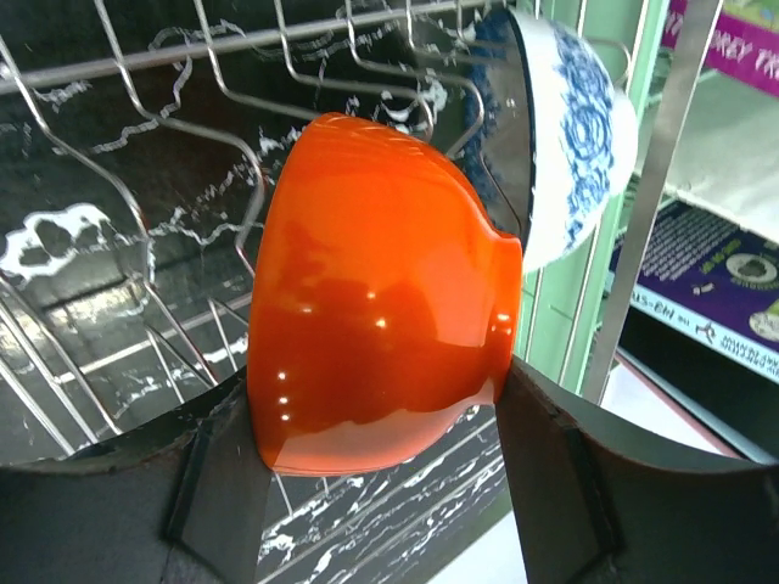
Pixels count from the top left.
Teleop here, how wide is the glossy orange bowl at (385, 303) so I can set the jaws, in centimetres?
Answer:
6.5 centimetres
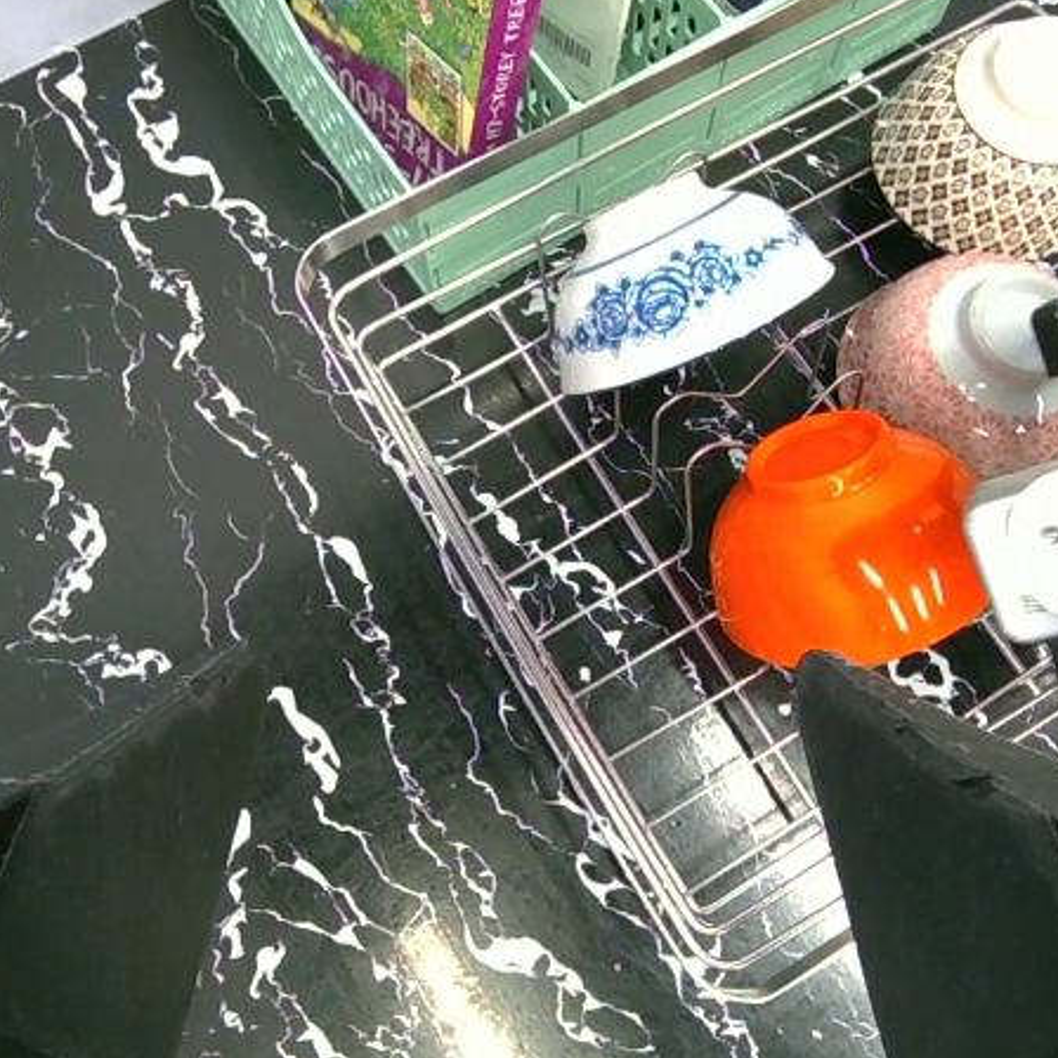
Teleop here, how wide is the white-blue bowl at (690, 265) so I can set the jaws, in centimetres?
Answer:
9.6 centimetres
